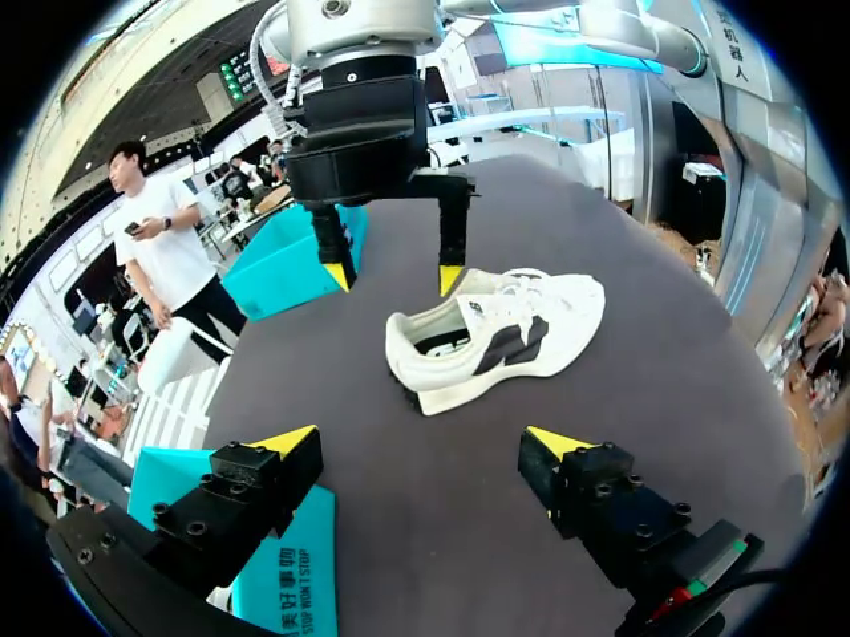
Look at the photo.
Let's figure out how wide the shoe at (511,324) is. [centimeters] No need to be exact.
approx. 13cm
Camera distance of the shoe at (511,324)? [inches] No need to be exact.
approx. 11in
